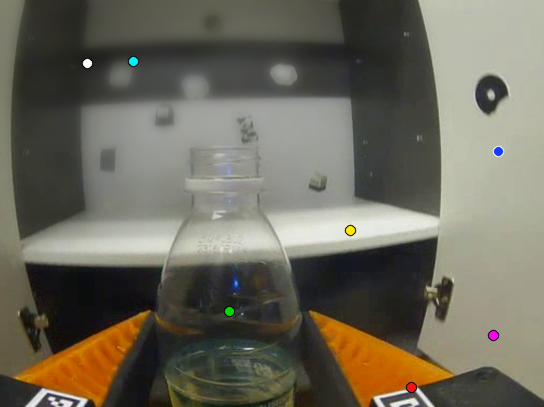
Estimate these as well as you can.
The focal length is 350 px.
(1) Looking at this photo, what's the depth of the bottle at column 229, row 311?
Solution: About 11.3 centimetres
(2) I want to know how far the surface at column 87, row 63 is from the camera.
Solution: About 48.9 centimetres
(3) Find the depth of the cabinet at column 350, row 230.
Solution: About 38.5 centimetres
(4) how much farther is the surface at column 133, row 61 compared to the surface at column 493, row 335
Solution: About 24.3 centimetres
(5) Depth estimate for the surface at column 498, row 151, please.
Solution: About 26.9 centimetres
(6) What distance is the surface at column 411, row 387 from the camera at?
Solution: About 8.6 centimetres
